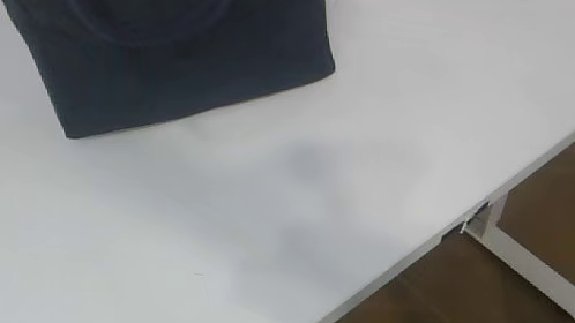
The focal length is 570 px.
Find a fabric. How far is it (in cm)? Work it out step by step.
Location: (133, 50)
Edge pixels: (32, 56), (330, 56)
Span in pixels = 330 - 32 = 298 px
Actual span ~ 21.9 cm
Depth = focal length * actual span / span in pixels = 570 * 21.9 / 298 = 41.9 cm
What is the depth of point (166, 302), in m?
0.354
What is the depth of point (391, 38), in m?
0.503
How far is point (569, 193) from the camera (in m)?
1.166
